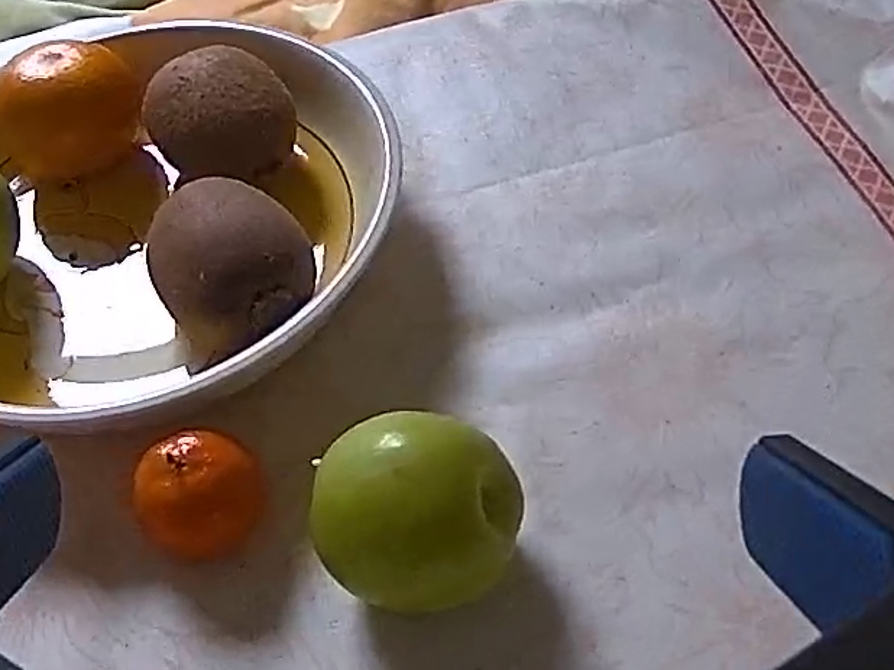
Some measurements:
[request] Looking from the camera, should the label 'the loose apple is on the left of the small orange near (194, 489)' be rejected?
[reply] yes
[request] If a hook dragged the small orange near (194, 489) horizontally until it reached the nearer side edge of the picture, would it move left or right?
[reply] left
